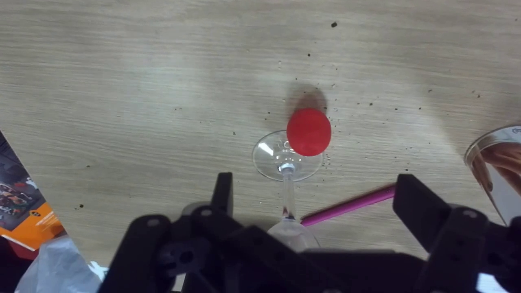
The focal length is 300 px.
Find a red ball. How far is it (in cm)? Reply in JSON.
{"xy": [308, 130], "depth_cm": 26.2}
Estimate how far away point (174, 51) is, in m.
0.255
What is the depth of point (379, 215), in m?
0.395
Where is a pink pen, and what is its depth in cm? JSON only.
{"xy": [384, 193], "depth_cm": 35.3}
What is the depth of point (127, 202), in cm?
40.9
